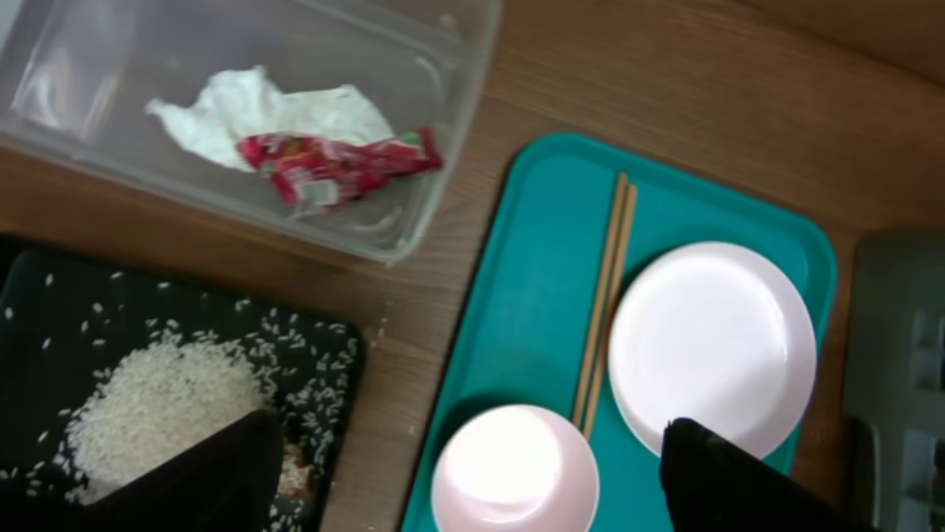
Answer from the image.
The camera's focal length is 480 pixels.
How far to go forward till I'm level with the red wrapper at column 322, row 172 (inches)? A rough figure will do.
10 in
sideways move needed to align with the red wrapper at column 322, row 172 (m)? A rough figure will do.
left: 0.10 m
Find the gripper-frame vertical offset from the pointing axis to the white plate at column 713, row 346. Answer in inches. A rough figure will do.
down: 7 in
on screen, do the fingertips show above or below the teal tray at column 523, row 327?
below
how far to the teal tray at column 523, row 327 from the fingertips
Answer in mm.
295 mm
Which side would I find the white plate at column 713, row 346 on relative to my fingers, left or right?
right
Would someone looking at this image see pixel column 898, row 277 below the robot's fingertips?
no
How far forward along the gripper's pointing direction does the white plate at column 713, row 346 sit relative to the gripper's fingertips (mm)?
266 mm
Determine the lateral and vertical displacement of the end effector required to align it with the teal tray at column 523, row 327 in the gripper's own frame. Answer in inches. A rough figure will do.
right: 2 in, down: 6 in
